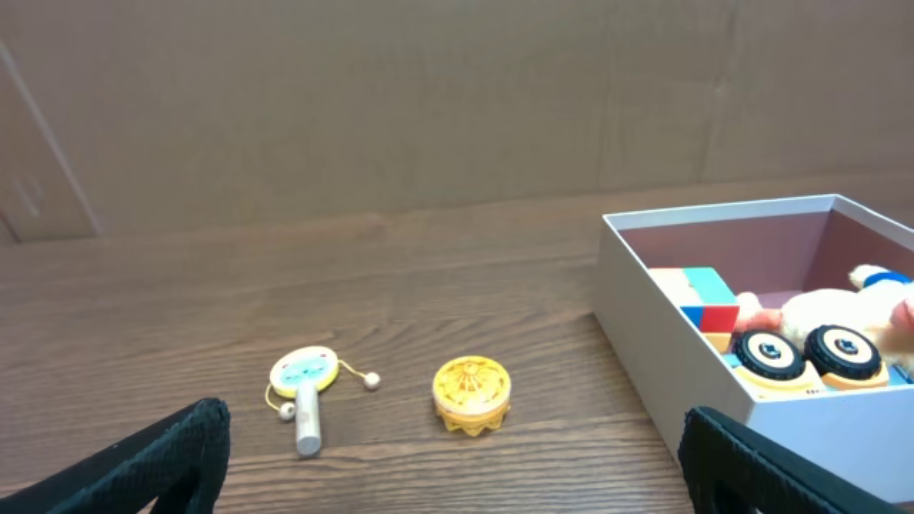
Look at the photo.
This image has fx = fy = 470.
Claim one: the multicoloured puzzle cube at (x=693, y=286) sits left of the round yellow toy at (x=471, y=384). Claim two: the multicoloured puzzle cube at (x=693, y=286) sits right of the round yellow toy. Which claim is false, the second claim or the first claim?
Answer: The first claim.
If the gripper moved sideways into the multicoloured puzzle cube at (x=693, y=286), which side of the gripper, right or left, would trail behind the contact, as the camera sees it?
Answer: Left.
Reading the photo as a north-up map, which of the multicoloured puzzle cube at (x=693, y=286) or the round yellow toy would you reach first when walking in from its northern edge?
Answer: The multicoloured puzzle cube.
